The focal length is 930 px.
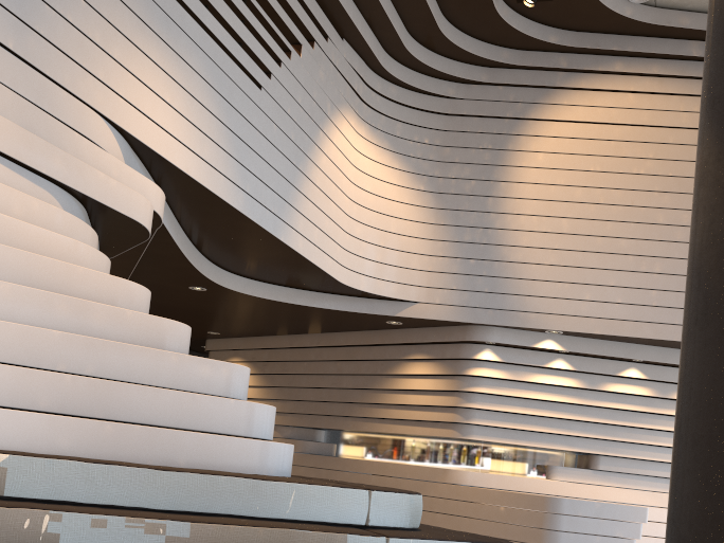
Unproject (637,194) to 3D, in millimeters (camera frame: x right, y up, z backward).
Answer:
(2987, 813, -10628)

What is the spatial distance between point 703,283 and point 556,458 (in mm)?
9316

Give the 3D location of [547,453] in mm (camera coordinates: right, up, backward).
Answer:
(2266, -2224, -11419)

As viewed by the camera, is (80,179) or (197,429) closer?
(197,429)

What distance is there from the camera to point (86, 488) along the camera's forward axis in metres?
3.45

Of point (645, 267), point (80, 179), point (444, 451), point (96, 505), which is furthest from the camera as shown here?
point (444, 451)

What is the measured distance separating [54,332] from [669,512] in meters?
2.57

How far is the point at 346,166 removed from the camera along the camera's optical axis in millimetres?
9879

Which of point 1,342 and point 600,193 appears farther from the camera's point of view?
point 600,193

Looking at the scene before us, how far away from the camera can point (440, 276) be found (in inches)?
416

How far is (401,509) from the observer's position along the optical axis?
4.19m

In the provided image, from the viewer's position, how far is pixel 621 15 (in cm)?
1035

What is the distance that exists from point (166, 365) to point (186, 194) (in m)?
3.04

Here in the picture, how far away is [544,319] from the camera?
10.4 metres

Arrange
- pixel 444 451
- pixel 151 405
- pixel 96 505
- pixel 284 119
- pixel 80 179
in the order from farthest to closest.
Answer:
pixel 444 451, pixel 284 119, pixel 80 179, pixel 151 405, pixel 96 505

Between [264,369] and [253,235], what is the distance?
217 inches

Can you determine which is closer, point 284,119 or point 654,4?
point 284,119

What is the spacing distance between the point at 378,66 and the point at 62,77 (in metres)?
5.55

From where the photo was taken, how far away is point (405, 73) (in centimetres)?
1065

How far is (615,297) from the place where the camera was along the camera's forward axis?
10401 millimetres

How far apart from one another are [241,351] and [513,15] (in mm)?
6163

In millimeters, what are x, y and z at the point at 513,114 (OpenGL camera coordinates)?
(1674, 1716, -10864)

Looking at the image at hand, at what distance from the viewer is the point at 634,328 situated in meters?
10.3
